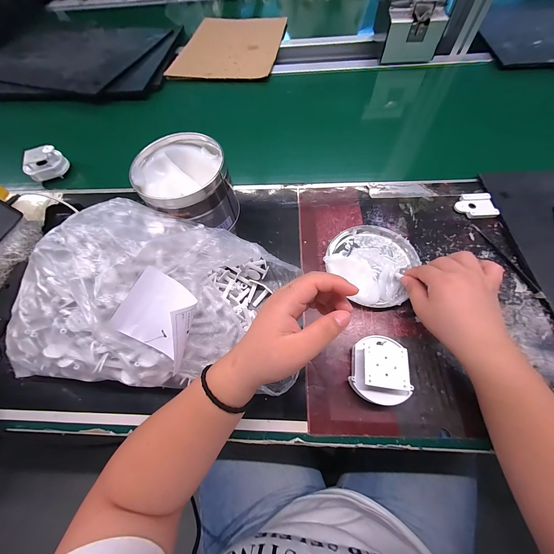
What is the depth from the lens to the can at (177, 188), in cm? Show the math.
Edges: (130, 181), (231, 182)
Actual size parallel to the image plane ~ 15.4 cm
Size in pixels = sqrt((231 - 130)**2 + (182 - 181)**2) = 101 px
Focal length ~ 230 px
Depth = focal length * actual size / size in pixels = 230 * 15.4 / 101 = 35.1 cm
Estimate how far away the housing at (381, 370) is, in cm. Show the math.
Edges: (381, 335), (381, 405)
Actual size parallel to the image plane ~ 7.9 cm
Size in pixels = 405 - 335 = 70 px
Depth = focal length * actual size / size in pixels = 230 * 7.9 / 70 = 26.0 cm
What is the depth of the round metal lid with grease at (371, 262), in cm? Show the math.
Edges: (324, 262), (420, 262)
Actual size parallel to the image plane ~ 13.6 cm
Size in pixels = 420 - 324 = 96 px
Depth = focal length * actual size / size in pixels = 230 * 13.6 / 96 = 32.6 cm
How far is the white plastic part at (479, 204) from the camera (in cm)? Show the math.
Edges: (453, 208), (494, 206)
Actual size parallel to the image plane ~ 6.5 cm
Size in pixels = sqrt((494 - 453)**2 + (208 - 206)**2) = 41 px
Depth = focal length * actual size / size in pixels = 230 * 6.5 / 41 = 36.5 cm
